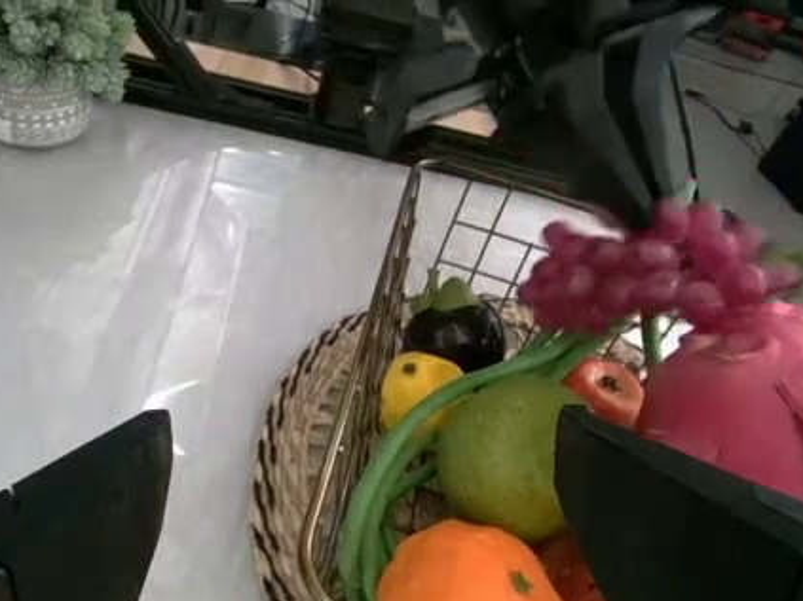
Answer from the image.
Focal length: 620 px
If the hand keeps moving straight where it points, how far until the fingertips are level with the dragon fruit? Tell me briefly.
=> Estimated 9.3 centimetres.
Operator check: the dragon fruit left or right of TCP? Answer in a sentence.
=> The answer is right.
